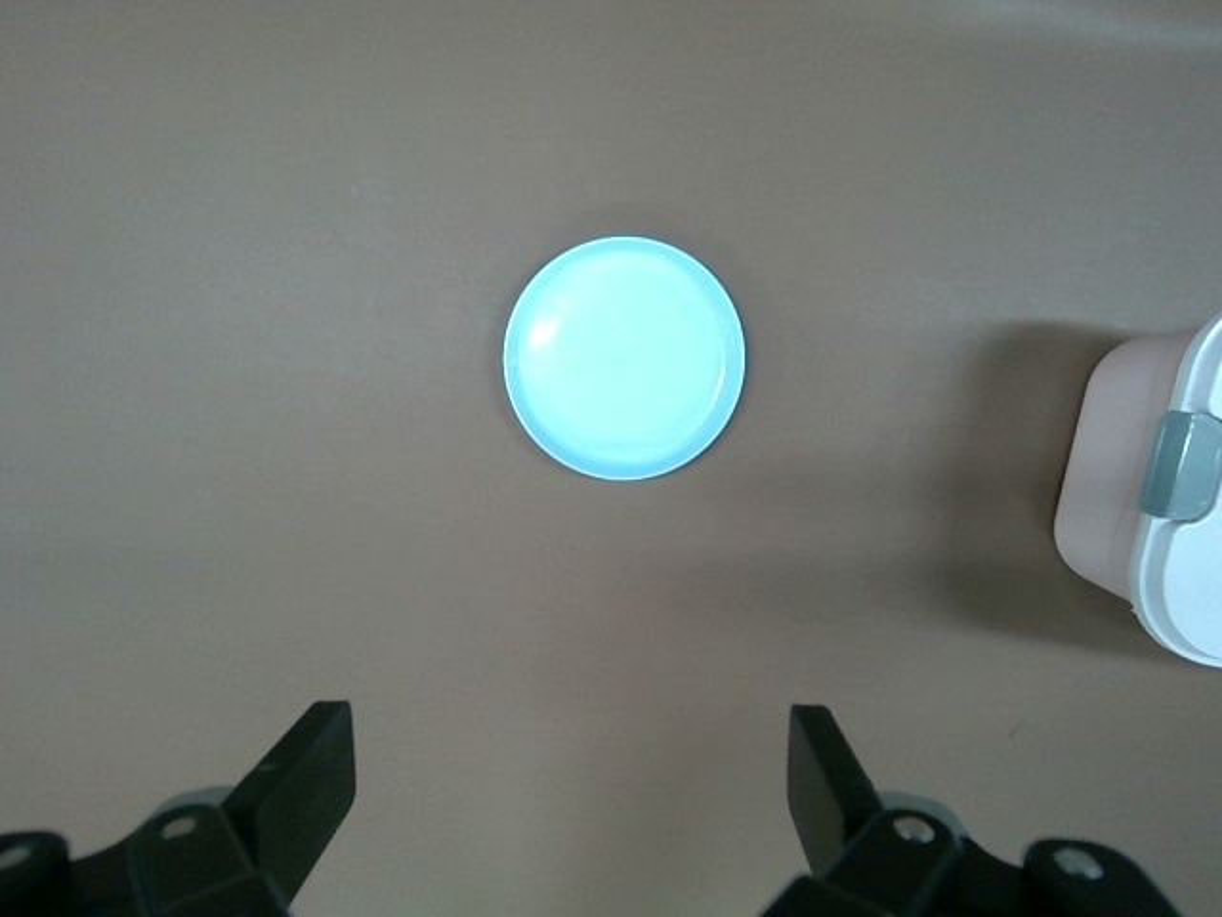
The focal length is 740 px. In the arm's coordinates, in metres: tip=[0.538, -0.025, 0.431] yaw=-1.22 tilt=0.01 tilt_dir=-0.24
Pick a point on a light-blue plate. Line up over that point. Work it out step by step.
Light-blue plate: at (625, 352)
Spot straight below the gripper: (602, 501)
Error right in the image ~ 0.021 m
Error up in the image ~ 0.118 m
Image right, in the arm's axes = (cos(yaw), sin(yaw)) = (cos(-1.22), sin(-1.22)) = (0.344, -0.939)
Image up, in the arm's axes = (-sin(yaw), cos(yaw)) = (0.939, 0.344)
Move = error right * image right + error up * image up = 0.021 * (0.344, -0.939) + 0.118 * (0.939, 0.344) = (0.118, 0.021) m
Target = tip + move = (0.538, -0.025) + (0.118, 0.021) = (0.656, -0.004) m
Distance to move = sqrt(0.118**2 + 0.021**2) = 0.120 m
Lined up before moving (within 0.02 m)? 0.120 >= 0.02, so no
